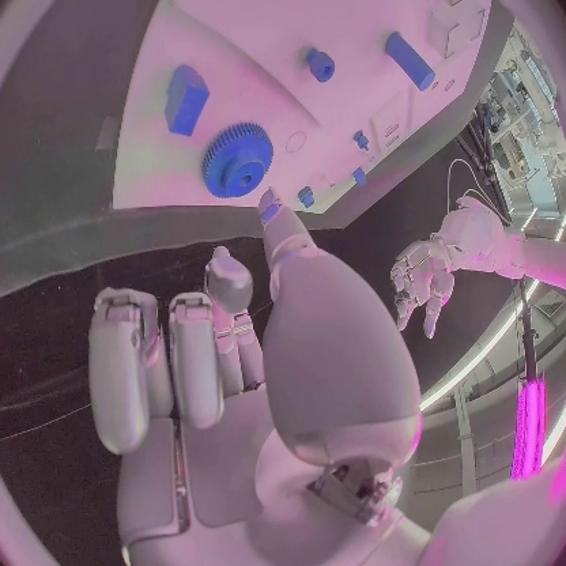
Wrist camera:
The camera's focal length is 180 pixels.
Query: Range to the spot at (325, 195)?
A. 15.4 centimeters B. 33.2 centimeters C. 10.5 centimeters D. 22.6 centimeters
Result: B.
Query: By what amount is the gear near (237, 159) deeper than the blue block near (185, 100)?
A. 9.2 centimeters B. 6.4 centimeters
Result: B.
Query: So is the spot at (231, 106) further from the camera than 5 centimeters, would you say?
A. Yes B. No
Result: A.
